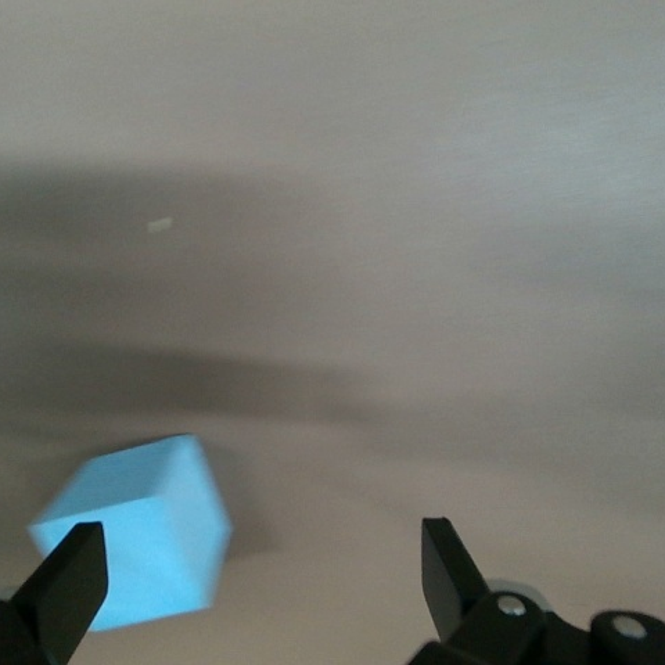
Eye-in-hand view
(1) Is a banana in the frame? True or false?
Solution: false
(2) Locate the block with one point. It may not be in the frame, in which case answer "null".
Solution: (137, 532)
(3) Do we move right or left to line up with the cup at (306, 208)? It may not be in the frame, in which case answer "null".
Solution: null
